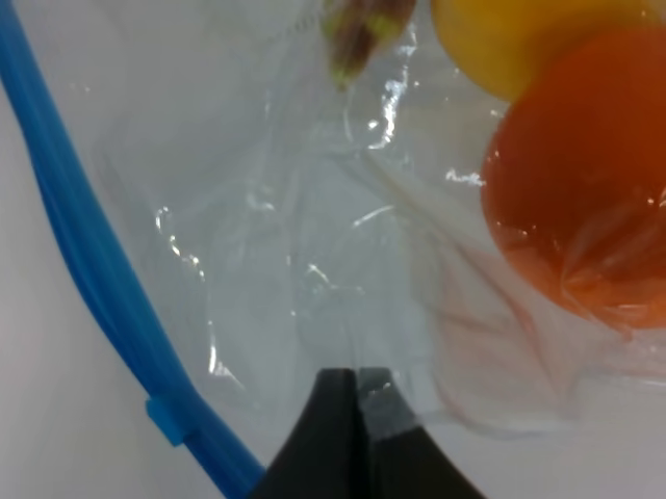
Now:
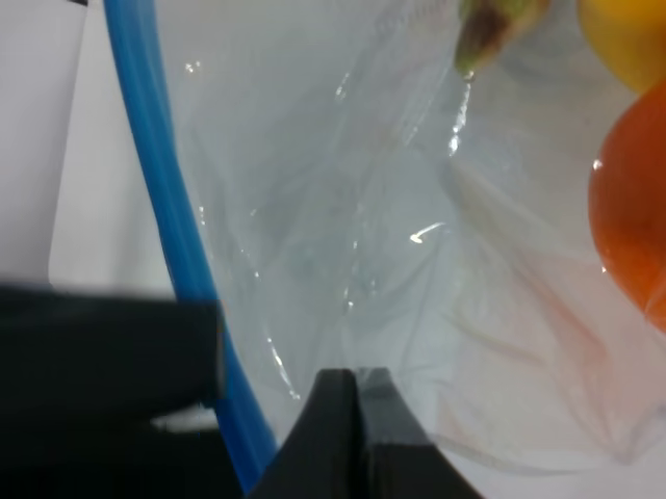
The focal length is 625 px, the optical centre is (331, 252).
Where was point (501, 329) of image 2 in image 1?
hidden
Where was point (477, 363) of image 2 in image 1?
hidden
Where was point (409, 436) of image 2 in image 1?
on the gripper
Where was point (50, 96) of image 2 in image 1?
out of view
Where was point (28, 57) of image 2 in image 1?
out of view
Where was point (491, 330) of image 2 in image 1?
hidden
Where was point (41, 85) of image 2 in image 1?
out of view
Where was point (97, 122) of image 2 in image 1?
out of view
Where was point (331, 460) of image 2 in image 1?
on the gripper
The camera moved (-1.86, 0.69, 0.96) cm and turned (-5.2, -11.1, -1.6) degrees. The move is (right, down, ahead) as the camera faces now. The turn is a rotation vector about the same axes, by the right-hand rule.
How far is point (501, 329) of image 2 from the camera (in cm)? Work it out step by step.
Match in image 1: hidden, so can't triangulate
Depth ~ 26.1 cm
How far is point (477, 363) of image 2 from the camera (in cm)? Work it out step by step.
Match in image 1: hidden, so can't triangulate
Depth ~ 26.4 cm
